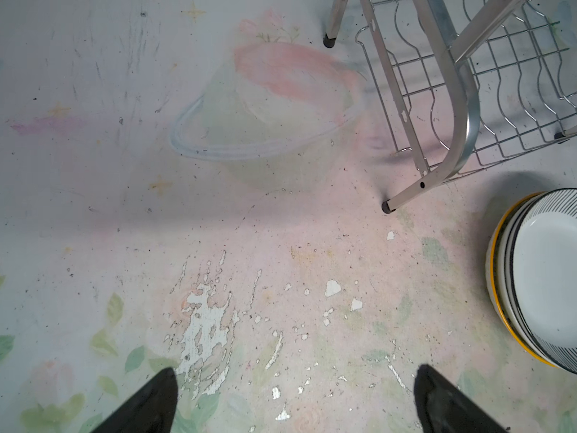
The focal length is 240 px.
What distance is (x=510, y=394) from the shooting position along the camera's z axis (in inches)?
11.42

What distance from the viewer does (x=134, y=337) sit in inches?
10.00

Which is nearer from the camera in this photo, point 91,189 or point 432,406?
point 432,406

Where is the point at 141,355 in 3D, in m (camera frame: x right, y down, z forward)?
(-0.154, 0.137, 0.252)

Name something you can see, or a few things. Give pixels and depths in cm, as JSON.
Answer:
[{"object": "yellow-edged plate", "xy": [495, 240], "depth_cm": 28.5}, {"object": "striped plate", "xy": [572, 281], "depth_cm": 31.1}]

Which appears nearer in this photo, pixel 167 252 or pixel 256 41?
pixel 167 252

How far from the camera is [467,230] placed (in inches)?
12.65

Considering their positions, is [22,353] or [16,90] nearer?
[22,353]

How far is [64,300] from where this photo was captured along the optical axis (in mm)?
253

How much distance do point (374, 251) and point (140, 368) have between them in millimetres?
288

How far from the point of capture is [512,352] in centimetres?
30.0

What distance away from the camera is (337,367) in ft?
0.892

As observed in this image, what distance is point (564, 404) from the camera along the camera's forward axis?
0.296 metres

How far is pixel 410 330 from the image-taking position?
28.9 cm

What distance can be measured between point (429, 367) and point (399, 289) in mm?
230

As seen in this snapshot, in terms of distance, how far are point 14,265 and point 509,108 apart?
64.9 centimetres

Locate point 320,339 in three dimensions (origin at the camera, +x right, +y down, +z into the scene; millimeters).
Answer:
(37, 135, 275)

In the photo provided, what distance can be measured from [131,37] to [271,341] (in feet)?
1.228
